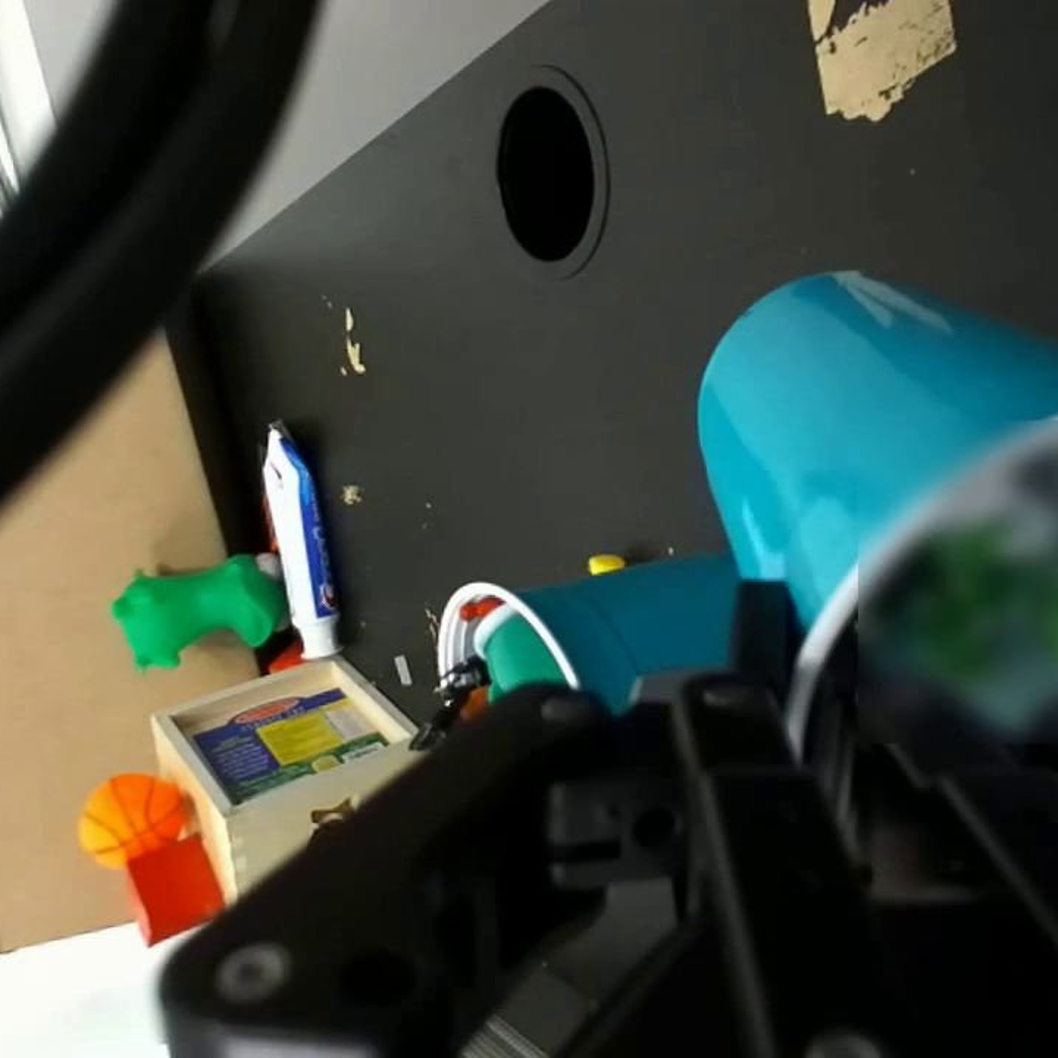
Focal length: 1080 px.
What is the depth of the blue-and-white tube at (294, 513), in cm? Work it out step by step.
Physical size ≈ 17.3 cm
Edges: (275, 423), (325, 656)
Size in the image = √((325 - 275)² + (656 - 423)²) = 238 px
Distance = focal length · physical size / size in the image = 1080 · 17.3 / 238 = 78.5 cm
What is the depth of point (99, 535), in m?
0.833
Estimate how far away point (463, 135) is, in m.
0.506
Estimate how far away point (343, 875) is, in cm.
9.6
